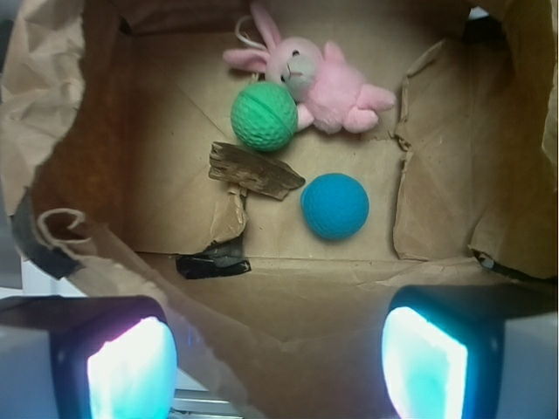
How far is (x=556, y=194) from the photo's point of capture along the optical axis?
105 millimetres

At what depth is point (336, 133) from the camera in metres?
0.20

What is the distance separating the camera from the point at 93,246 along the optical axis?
3.01 inches

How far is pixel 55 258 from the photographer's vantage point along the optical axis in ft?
0.26

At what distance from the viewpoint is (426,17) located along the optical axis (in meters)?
0.18

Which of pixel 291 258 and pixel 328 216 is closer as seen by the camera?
pixel 328 216

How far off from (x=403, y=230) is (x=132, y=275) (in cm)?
16.7

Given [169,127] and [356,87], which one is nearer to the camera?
[356,87]

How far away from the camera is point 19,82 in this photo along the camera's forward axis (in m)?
0.10

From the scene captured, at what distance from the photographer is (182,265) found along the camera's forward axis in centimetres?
19.4

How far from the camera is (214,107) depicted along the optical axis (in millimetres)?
194

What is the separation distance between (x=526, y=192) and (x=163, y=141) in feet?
0.75

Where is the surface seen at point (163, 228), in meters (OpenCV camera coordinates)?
(-0.070, 0.010, 0.198)

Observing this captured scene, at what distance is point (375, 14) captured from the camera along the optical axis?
0.18m

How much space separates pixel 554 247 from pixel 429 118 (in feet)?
0.35

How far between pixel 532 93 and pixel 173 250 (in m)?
0.24

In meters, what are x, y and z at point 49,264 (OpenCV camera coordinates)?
(-0.065, 0.015, 0.083)

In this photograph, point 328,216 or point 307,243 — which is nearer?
point 328,216

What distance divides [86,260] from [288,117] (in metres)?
0.12

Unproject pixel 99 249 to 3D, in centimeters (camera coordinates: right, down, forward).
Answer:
(-4.6, 1.0, 7.8)

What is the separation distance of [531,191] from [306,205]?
0.421 ft
